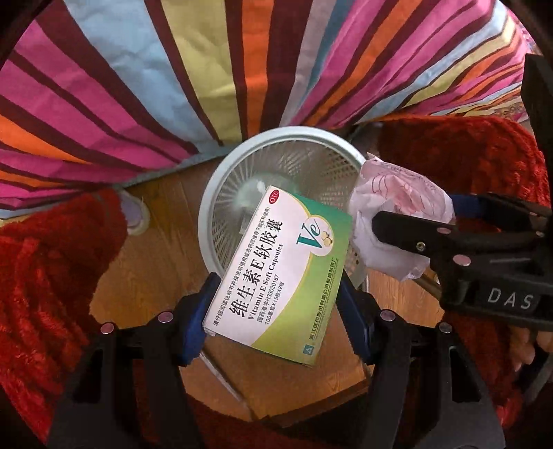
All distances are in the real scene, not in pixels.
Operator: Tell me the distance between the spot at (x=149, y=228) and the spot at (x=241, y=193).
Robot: 23.1 centimeters
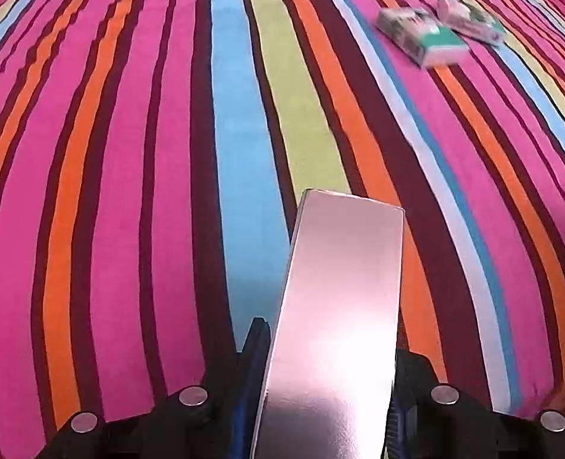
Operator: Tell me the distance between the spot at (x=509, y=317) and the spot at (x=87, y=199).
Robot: 23.6 centimeters
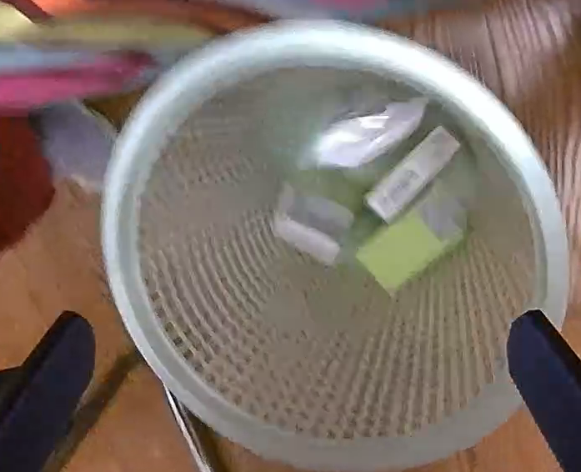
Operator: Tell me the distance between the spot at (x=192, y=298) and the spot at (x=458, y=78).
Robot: 22.7 centimeters
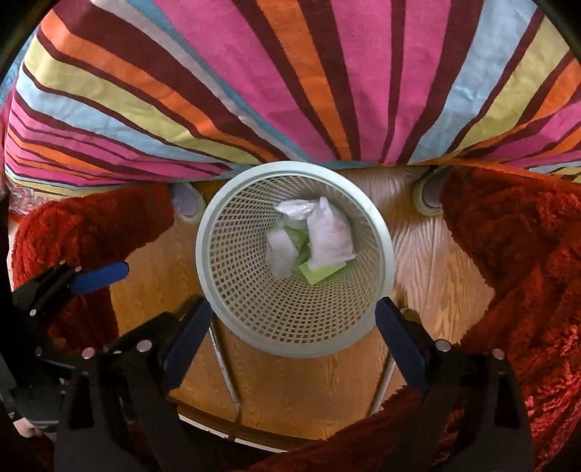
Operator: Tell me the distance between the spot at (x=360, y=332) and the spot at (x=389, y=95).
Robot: 24.8 centimeters
